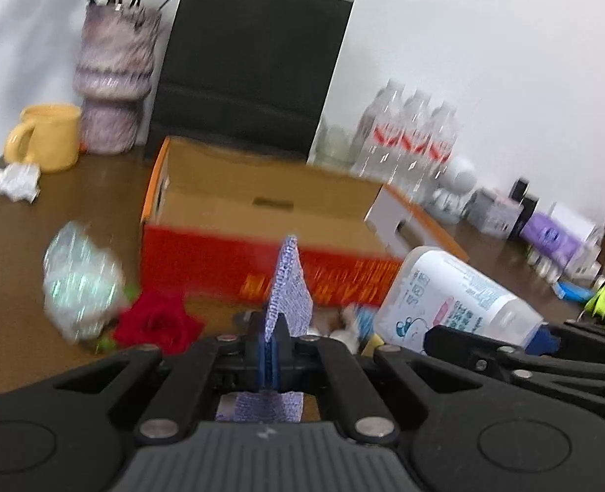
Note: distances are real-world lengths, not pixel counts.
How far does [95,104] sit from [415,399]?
1.925 ft

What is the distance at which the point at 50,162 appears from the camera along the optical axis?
41.3 cm

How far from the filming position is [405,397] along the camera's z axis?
0.248ft

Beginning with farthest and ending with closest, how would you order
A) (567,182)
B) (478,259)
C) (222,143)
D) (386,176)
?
(567,182) > (386,176) > (478,259) > (222,143)

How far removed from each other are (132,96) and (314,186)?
311mm

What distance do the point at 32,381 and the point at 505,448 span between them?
25.4 centimetres

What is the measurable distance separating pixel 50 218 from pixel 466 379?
0.41 metres

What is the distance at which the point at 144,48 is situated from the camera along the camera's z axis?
0.46 meters

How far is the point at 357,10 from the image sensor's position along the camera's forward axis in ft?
1.85

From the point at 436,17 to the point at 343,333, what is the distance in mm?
625

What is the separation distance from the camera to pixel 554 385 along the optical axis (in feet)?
0.34

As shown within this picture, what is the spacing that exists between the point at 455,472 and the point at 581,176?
3.810 ft

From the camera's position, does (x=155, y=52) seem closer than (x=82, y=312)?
No

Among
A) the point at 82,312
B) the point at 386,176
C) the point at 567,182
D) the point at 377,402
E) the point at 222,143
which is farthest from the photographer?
the point at 567,182

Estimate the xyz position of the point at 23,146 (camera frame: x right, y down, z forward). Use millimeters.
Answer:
(-369, -131, 374)

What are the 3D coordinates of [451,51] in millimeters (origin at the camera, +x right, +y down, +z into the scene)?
(310, -385, 625)

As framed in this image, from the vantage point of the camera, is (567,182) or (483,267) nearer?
(483,267)

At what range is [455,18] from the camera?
58.9cm

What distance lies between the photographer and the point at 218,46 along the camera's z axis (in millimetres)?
471

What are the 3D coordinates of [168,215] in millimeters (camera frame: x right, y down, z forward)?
(-158, -36, 415)

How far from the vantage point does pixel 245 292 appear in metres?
0.32

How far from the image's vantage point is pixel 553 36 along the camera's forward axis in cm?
62.2

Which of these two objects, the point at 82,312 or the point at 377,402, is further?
the point at 82,312
